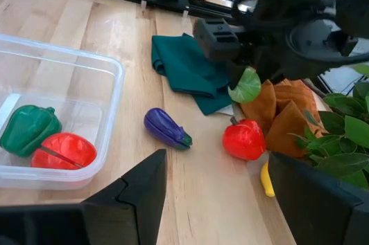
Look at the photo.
If I want the fingers aimed exactly at the dark green cloth at (x=189, y=63), how do I shift them without going forward (millimeters)? left 24; up 13
What is the depth gap between the gripper fingertips and the dark green cloth at (x=189, y=63), along the approach direction only (millimeters)? 337
How far apart are the fingertips and the purple eggplant at (x=166, y=127) (millimeters)? 198
Would a move to the left bring the gripper in line with the red pepper at (x=245, y=140)? (yes/no) no
The red pepper at (x=245, y=140) — depth (millimeters)? 308
